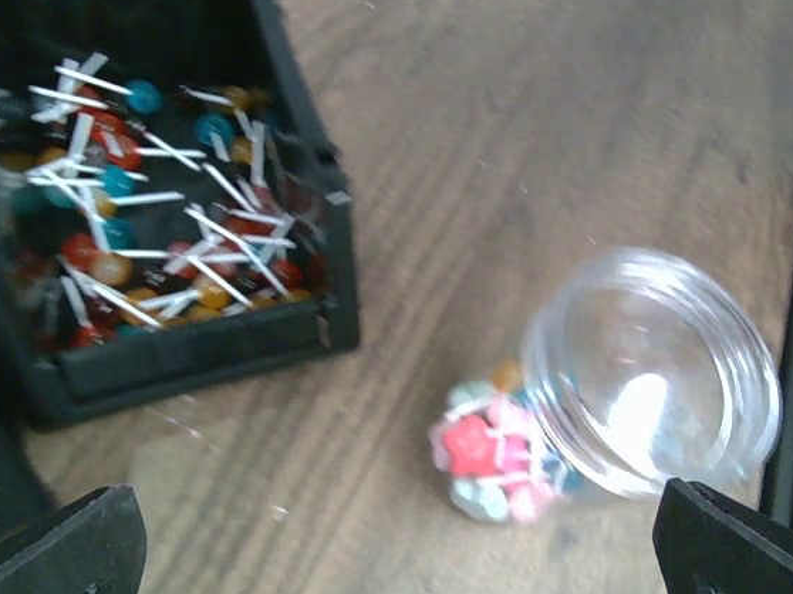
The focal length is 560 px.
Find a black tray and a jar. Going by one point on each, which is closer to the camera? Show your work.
Black tray: at (212, 27), depth ≈ 25.7 cm
Jar: at (638, 384), depth ≈ 14.3 cm
Depths: 14.3 < 25.7
Answer: jar
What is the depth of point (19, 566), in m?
0.066
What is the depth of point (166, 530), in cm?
21.0
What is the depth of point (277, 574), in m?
0.212
